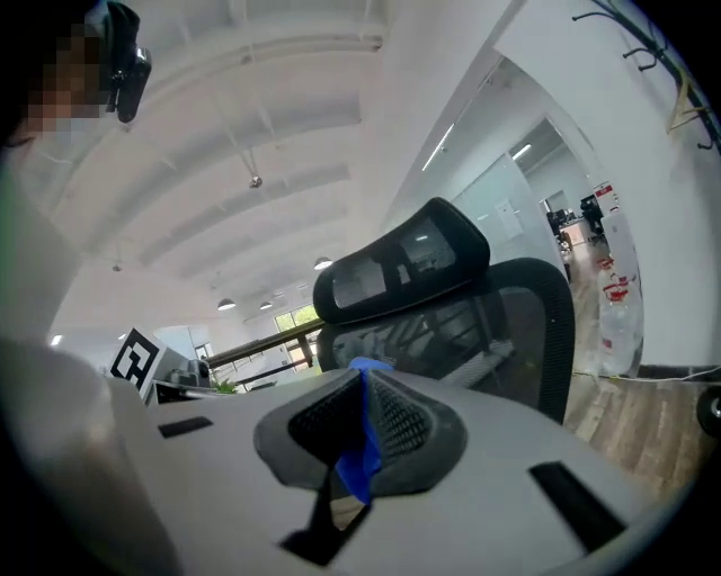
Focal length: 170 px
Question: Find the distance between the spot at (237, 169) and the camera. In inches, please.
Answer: 83.2 in

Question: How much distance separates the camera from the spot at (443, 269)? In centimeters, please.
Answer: 24.7 cm

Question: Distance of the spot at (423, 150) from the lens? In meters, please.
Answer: 1.391 m

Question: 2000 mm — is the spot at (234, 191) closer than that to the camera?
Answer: no

